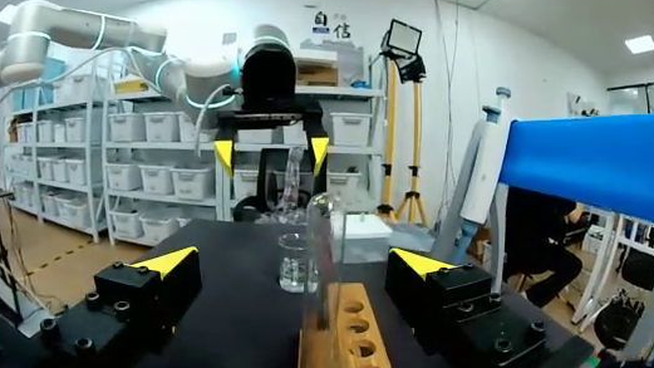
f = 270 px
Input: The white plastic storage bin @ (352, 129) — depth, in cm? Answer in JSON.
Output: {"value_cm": 182.7}
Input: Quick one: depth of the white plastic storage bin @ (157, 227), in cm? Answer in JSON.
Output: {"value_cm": 186.3}
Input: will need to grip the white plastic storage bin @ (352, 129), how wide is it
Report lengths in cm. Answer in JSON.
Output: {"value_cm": 25.3}
